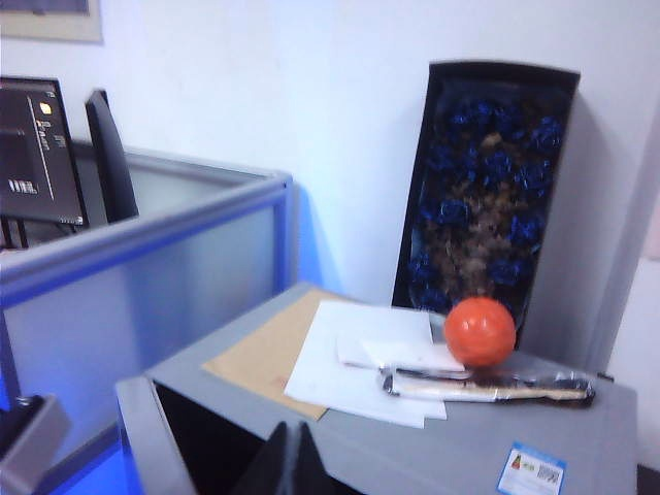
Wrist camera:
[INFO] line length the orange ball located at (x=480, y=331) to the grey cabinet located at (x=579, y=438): 13.0 centimeters.
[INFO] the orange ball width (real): 7.4 centimeters.
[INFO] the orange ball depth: 50.1 centimeters.
